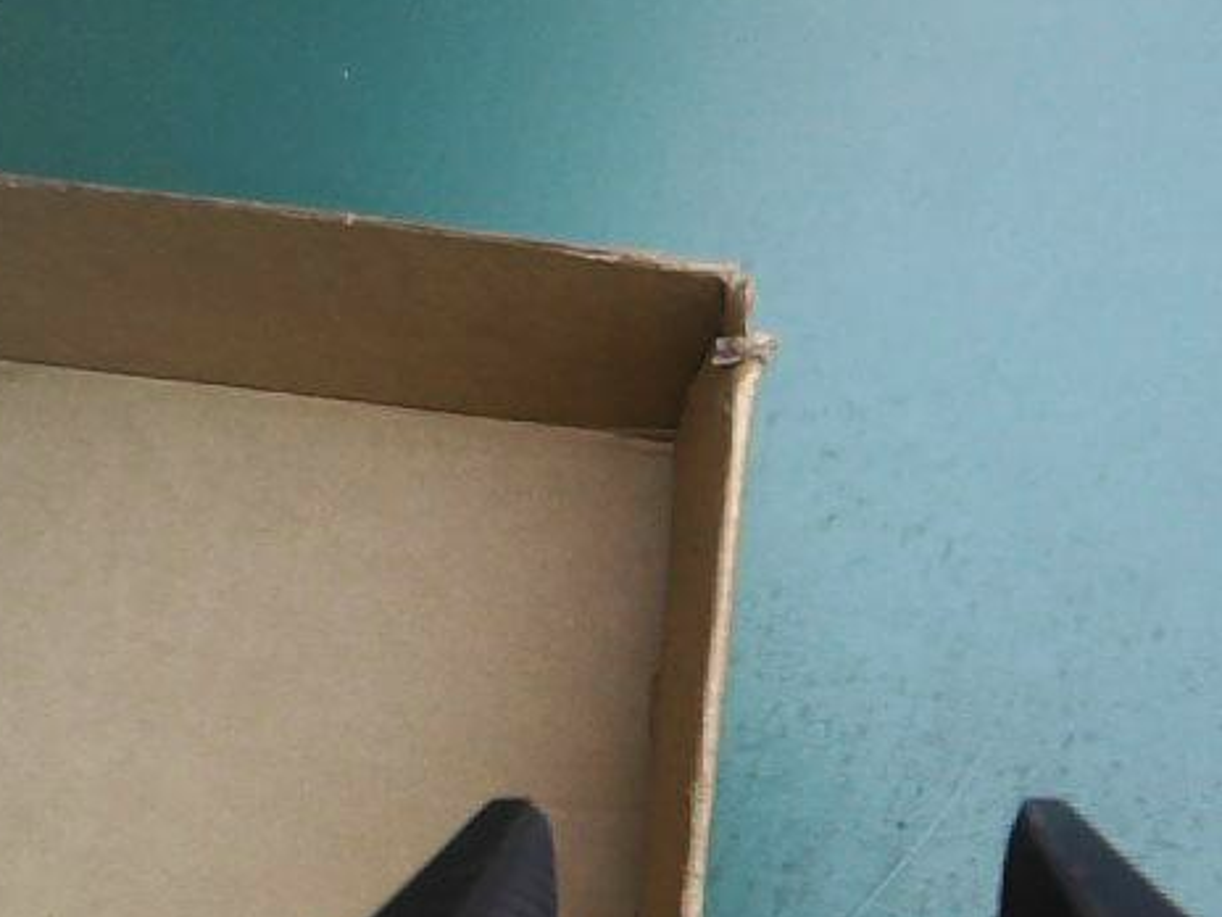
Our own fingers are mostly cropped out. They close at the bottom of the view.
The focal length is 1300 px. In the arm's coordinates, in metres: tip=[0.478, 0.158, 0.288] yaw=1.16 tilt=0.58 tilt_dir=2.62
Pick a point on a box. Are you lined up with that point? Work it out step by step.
Box: pixel (330, 520)
Where the gripper would land: (699, 852)
Offset right in the image: about -0.091 m
Offset up in the image: about 0.076 m
Image right, in the arm's axes = (cos(yaw), sin(yaw)) = (cos(1.16), sin(1.16)) = (0.399, 0.917)
Image up, in the arm's axes = (-sin(yaw), cos(yaw)) = (-0.917, 0.399)
Move = offset right * image right + offset up * image up = -0.091 * (0.399, 0.917) + 0.076 * (-0.917, 0.399) = (-0.106, -0.053) m
Target = tip + move = (0.478, 0.158) + (-0.106, -0.053) = (0.372, 0.105) m
Length of the move = sqrt((-0.106)^2 + (-0.053)^2) = 0.119 m
Lined up (within 0.02 m)? 0.119 >= 0.02, so no
